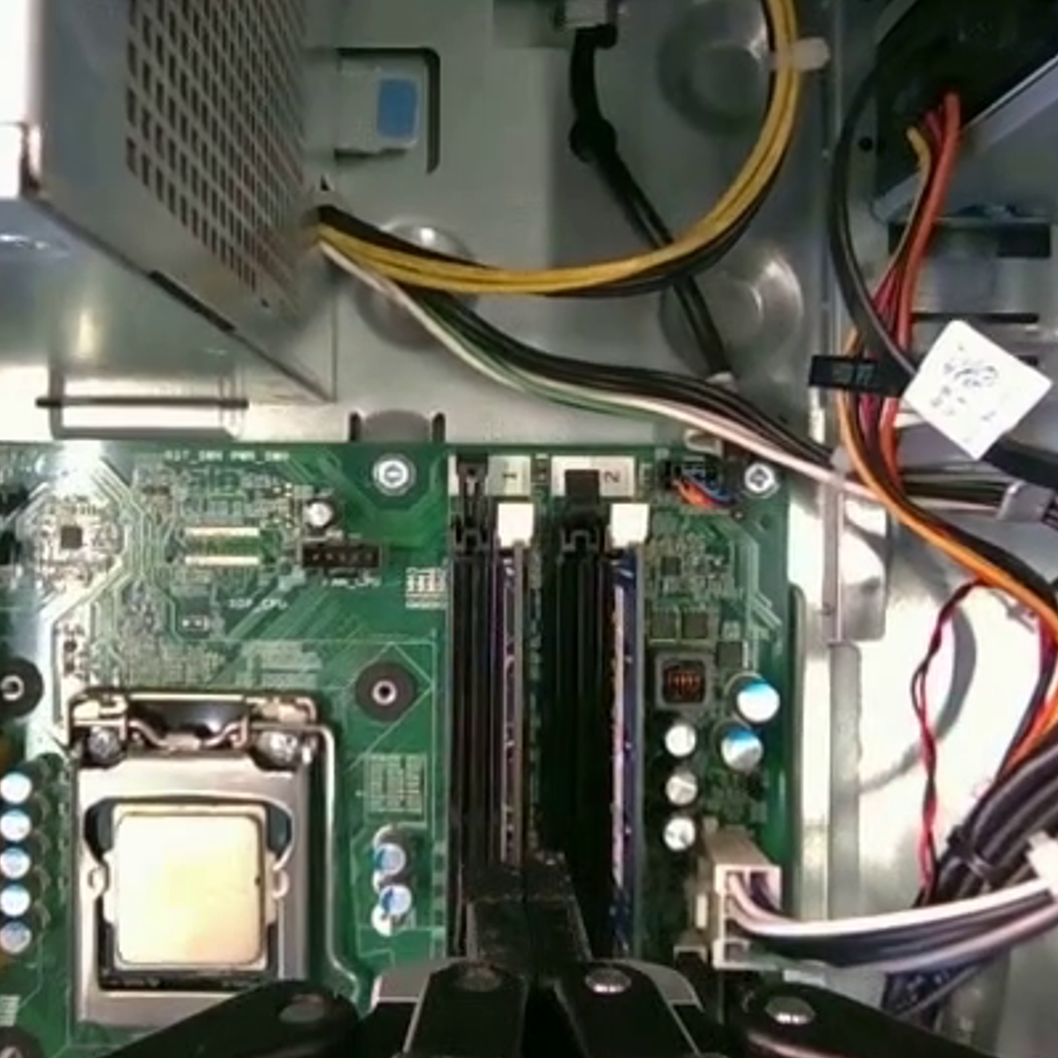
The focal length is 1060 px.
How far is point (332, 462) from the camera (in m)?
0.210
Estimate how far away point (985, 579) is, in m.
0.190
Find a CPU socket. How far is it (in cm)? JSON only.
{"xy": [192, 815], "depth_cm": 20.3}
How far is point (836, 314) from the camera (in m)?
0.213
